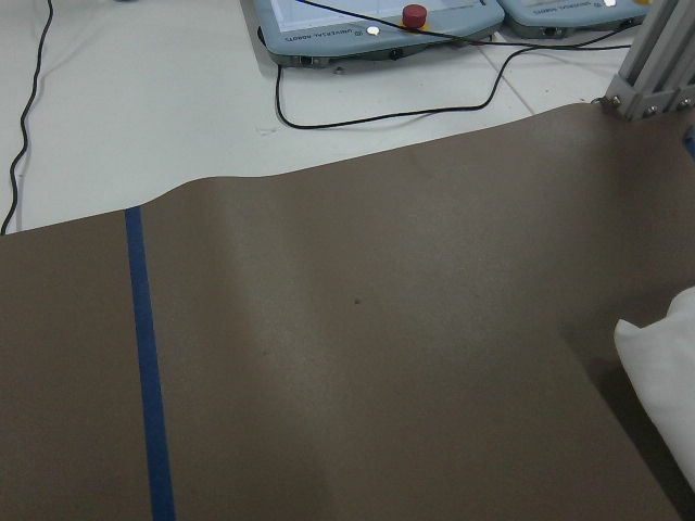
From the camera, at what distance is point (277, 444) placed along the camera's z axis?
0.249 meters

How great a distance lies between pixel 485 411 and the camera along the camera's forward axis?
10.20 inches

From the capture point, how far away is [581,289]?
0.304m

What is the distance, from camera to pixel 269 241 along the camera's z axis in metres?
0.322

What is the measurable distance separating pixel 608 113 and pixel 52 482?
43.5 centimetres

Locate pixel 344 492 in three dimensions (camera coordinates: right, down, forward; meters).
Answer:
(-0.002, 0.107, 0.237)

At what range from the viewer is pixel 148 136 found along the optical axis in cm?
53.8

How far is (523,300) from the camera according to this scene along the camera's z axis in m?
0.299

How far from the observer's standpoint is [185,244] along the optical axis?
320 mm

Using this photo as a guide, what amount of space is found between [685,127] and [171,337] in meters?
0.401

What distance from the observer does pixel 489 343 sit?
0.925ft

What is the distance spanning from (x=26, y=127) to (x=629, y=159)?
58.5cm

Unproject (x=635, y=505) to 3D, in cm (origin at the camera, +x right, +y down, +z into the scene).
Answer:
(13.4, 11.3, 23.3)

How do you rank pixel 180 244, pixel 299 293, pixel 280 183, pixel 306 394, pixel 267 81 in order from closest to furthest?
pixel 306 394 < pixel 299 293 < pixel 180 244 < pixel 280 183 < pixel 267 81

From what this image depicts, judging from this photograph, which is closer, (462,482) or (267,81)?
(462,482)

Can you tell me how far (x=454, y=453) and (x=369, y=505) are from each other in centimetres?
4.8

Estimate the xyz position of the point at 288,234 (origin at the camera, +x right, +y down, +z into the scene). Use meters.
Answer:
(-0.038, -0.018, 0.325)

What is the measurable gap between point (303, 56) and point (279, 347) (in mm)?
426

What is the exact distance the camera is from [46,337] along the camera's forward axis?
0.282 metres

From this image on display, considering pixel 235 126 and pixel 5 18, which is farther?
pixel 5 18

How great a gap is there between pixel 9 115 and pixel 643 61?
2.029 feet

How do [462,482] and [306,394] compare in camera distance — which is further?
[306,394]

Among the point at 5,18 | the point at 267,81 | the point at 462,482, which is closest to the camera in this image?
the point at 462,482
